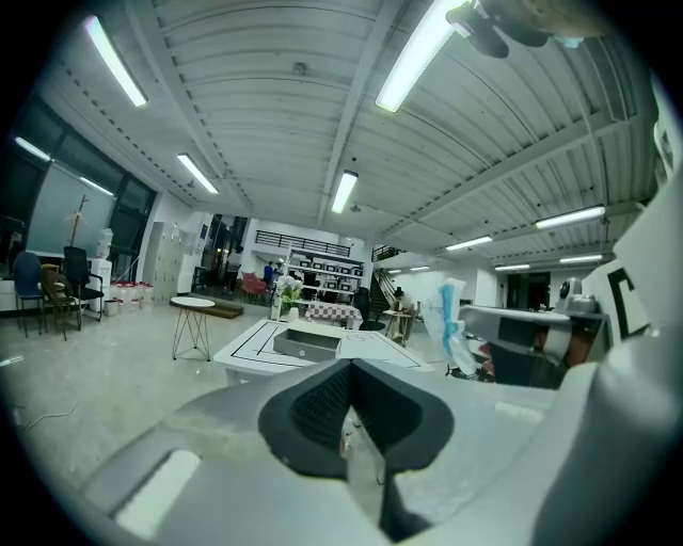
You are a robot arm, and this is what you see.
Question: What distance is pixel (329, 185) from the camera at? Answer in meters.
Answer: Pixel (329, 185) sits about 2.24 meters away.

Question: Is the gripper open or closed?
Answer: Closed, with its tips together

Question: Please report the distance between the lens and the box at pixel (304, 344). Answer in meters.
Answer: About 0.49 meters from the camera.

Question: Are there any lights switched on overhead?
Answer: Yes, several long lights are glowing overhead.

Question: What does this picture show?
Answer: A fisheye view from a gripper shows a large, bright indoor room with tables, chairs, shelves and a white ribbed ceiling.

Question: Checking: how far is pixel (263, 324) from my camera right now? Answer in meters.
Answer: Estimated at 0.80 meters.

